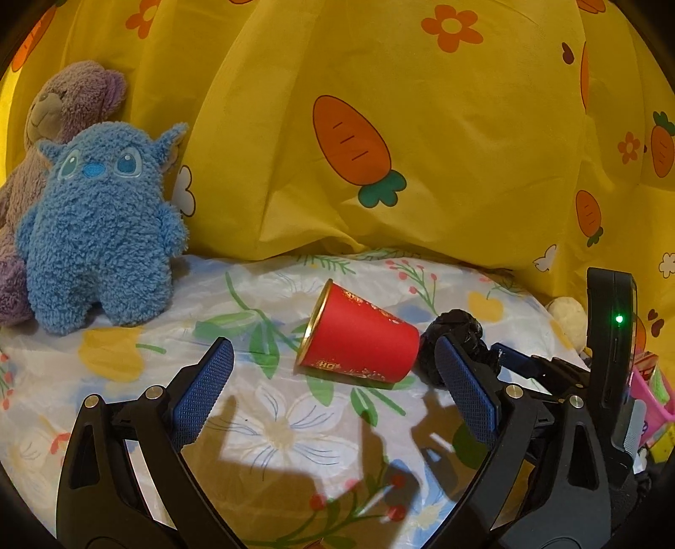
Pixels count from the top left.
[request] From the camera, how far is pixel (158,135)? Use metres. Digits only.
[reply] 0.211
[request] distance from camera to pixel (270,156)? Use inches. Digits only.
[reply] 7.8
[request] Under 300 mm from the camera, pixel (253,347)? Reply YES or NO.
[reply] YES
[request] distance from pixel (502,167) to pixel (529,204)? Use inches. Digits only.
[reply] 2.7
